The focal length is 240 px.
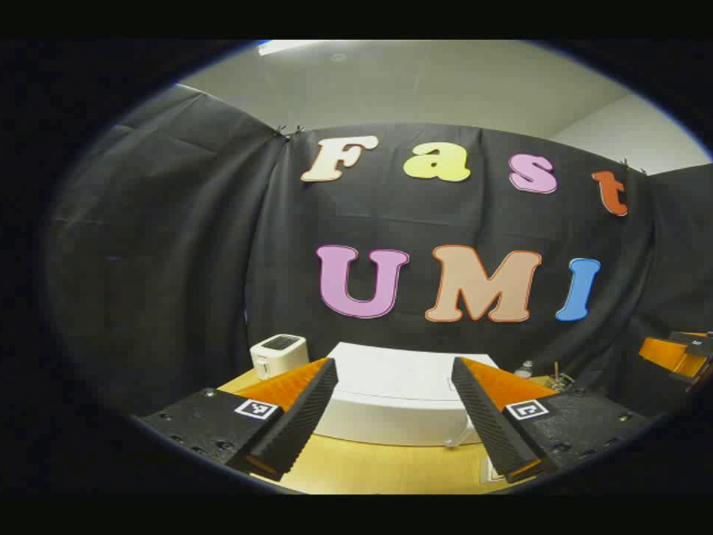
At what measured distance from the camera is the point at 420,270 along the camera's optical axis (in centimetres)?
61.0

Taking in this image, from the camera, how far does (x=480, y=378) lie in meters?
0.094

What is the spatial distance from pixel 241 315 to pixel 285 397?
830 mm

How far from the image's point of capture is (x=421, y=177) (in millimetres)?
618

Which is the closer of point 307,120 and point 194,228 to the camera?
point 194,228

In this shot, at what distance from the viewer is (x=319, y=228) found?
68.8 centimetres

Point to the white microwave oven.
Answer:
(395, 401)

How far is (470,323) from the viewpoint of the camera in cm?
56.5

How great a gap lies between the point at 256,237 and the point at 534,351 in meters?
0.972

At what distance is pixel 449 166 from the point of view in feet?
1.940

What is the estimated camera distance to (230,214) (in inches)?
28.69

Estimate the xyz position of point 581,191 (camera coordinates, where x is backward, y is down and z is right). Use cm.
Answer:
(-46.0, -29.1, 70.1)

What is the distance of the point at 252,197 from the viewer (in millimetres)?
773

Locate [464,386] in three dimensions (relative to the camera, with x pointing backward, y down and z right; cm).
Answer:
(-10.2, 7.2, 5.5)

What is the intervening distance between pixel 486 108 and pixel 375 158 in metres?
0.612

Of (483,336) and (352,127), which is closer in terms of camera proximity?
(483,336)

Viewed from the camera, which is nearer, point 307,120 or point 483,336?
point 483,336

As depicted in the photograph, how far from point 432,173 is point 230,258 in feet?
2.382
